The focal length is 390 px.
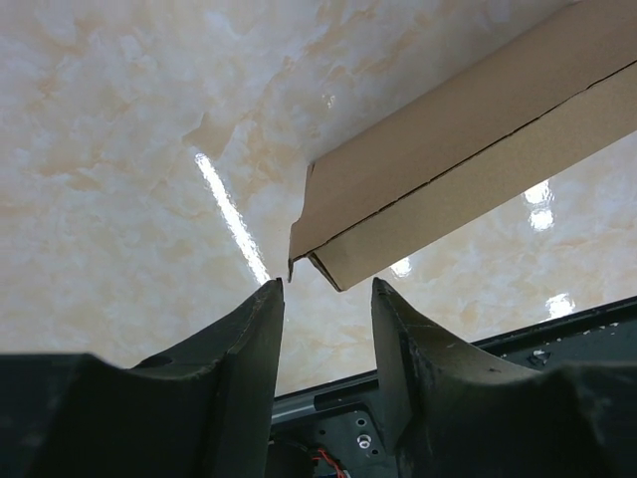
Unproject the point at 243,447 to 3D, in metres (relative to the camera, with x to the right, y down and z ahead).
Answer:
(-0.017, 0.043, 0.079)

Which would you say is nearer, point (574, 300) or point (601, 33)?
point (601, 33)

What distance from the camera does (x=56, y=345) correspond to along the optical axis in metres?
0.370

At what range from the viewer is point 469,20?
0.255m

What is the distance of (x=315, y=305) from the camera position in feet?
1.112

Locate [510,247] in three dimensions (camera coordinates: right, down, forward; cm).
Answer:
(14.9, 0.6, 31.0)

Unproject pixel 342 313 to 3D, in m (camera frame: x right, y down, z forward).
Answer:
(0.017, 0.064, 0.340)

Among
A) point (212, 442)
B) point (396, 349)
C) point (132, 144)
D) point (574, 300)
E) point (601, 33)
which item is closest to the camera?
point (212, 442)

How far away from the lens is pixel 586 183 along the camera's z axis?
289 millimetres

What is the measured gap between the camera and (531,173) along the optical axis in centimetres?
15.8

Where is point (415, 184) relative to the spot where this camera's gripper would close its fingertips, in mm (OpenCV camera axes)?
(37, -42, 10)

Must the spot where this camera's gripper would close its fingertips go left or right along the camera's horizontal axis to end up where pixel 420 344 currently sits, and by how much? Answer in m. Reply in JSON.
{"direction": "right", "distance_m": 0.020}

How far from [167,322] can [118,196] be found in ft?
0.393

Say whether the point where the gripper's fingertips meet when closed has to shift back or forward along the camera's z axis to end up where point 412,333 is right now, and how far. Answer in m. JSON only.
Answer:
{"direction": "back", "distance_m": 0.058}

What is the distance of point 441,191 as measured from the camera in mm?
159

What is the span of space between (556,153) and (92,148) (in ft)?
1.024

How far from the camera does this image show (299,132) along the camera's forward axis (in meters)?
0.287

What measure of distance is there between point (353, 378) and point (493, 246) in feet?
0.572

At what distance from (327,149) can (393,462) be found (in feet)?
0.760

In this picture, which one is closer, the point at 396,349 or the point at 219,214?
the point at 396,349

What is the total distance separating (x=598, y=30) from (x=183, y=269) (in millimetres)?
315

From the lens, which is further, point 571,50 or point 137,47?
point 137,47

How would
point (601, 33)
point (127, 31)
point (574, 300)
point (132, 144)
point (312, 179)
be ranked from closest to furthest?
point (601, 33) → point (312, 179) → point (127, 31) → point (132, 144) → point (574, 300)

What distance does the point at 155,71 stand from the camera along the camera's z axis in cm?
27.7

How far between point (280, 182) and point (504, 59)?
6.71 inches

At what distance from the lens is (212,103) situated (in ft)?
0.928

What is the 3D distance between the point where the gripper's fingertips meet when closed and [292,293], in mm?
191
